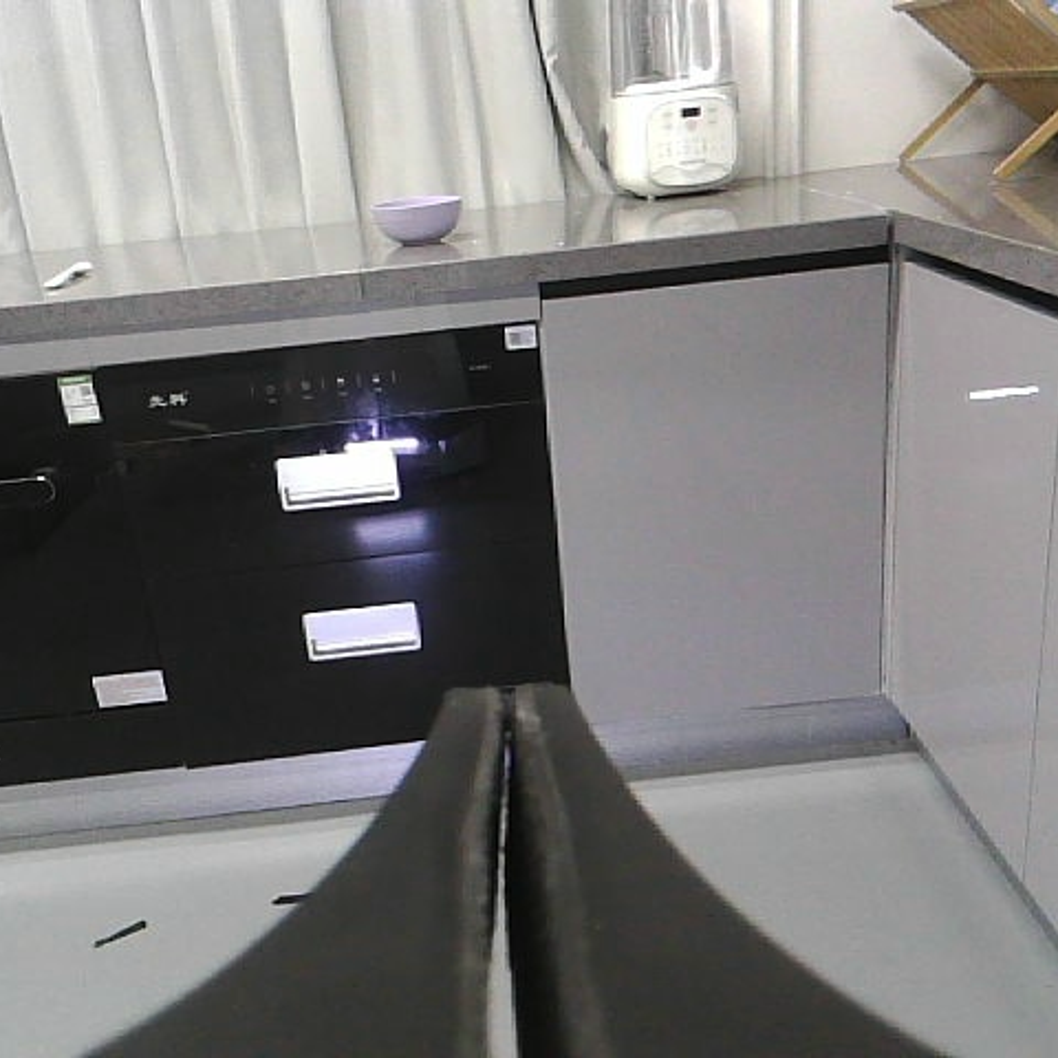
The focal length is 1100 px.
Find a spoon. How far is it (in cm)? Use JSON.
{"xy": [67, 274], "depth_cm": 155.8}
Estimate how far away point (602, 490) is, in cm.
151.8
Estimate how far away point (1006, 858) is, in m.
1.269
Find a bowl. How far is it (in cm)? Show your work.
Location: (417, 217)
Endpoints: (376, 225), (459, 218)
Size in the image = sqrt((459 - 376)^2 + (225 - 218)^2) = 83 px
Real size: about 11.7 cm
Distance = focal length * real size / size in the image = 1100 * 11.7 / 83 = 155.1 cm
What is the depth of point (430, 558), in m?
1.550
